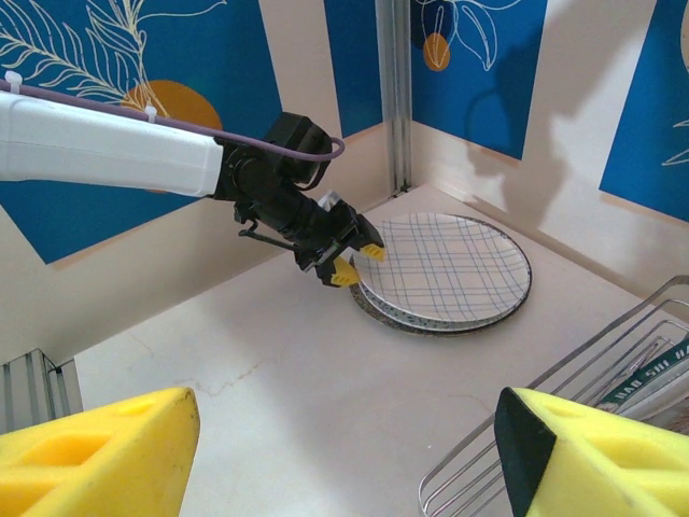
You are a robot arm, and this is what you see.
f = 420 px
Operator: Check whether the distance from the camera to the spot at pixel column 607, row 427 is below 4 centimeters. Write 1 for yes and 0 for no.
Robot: 0
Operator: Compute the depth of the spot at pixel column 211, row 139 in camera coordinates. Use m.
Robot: 0.382
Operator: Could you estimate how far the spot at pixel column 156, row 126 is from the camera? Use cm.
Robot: 35.0
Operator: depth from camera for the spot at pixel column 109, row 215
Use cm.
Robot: 61.5
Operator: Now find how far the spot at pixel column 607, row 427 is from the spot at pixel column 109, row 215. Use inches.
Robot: 26.5
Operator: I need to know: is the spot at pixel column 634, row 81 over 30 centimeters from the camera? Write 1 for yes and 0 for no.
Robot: 1
